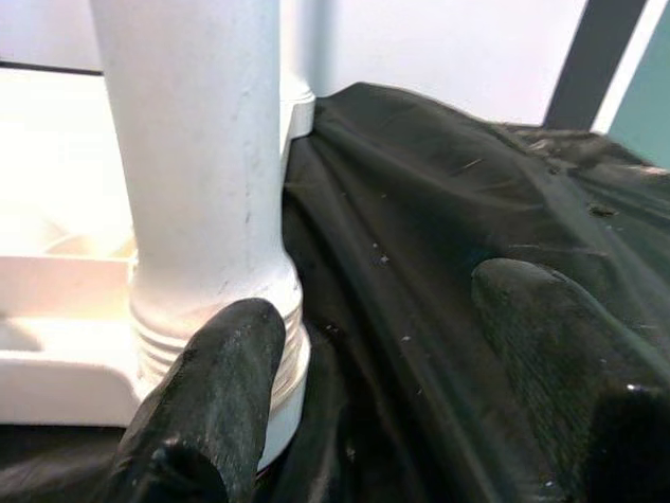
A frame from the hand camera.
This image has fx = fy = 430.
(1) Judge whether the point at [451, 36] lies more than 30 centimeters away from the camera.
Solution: Yep.
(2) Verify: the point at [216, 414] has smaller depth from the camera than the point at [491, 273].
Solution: Yep.
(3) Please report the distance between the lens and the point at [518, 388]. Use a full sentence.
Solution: The distance from the camera to the point at [518, 388] is 8.1 centimeters.
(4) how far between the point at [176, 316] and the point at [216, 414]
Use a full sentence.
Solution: The distance separating the point at [176, 316] and the point at [216, 414] is roughly 5.4 centimeters.
